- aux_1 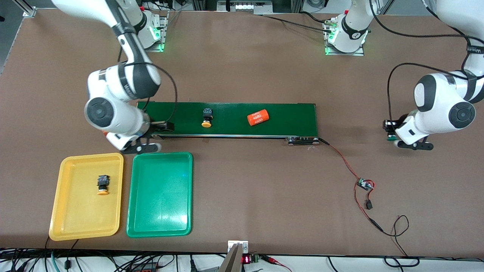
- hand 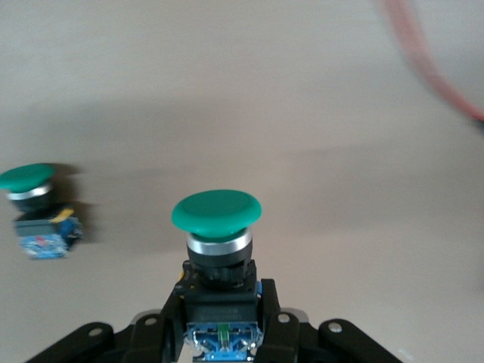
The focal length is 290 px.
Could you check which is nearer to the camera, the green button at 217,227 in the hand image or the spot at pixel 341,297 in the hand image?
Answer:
green button at 217,227 in the hand image
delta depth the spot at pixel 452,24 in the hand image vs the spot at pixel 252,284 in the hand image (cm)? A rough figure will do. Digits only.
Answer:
7
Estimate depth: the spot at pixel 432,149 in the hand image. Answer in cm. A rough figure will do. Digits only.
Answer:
24
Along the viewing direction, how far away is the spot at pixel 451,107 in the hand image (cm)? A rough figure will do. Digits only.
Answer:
23
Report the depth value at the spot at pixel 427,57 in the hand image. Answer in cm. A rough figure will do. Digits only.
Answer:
21
